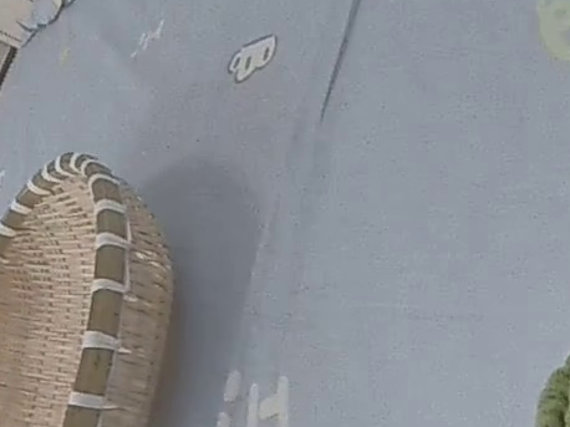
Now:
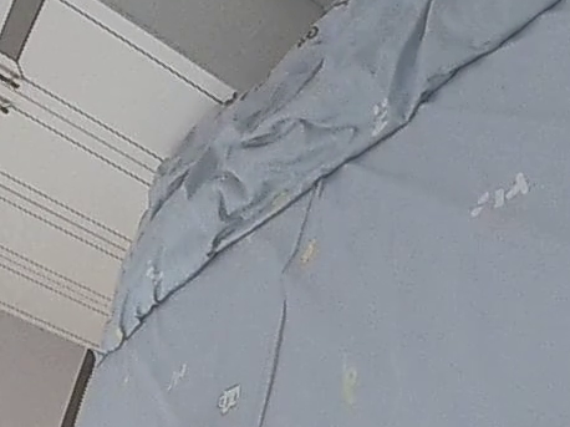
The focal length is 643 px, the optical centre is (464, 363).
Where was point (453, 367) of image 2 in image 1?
out of view
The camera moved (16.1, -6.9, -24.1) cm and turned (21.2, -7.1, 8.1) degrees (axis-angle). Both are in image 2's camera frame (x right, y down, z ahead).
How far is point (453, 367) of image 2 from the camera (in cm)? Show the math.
Match in image 1: out of view, so can't triangulate
Depth by eye ≈ 44.9 cm
